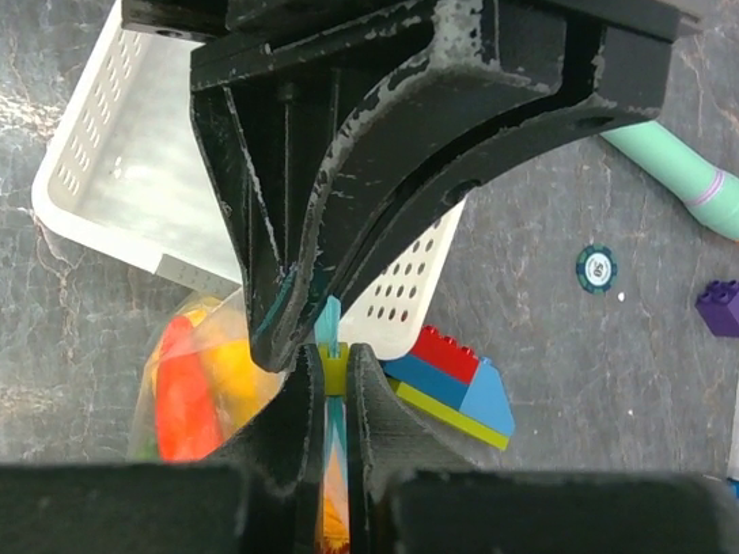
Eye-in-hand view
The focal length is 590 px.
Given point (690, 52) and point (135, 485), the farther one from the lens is point (690, 52).
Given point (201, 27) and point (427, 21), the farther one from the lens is point (201, 27).
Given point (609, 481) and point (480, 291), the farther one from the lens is point (480, 291).
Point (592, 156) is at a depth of 49 cm.
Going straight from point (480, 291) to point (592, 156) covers 15 cm.
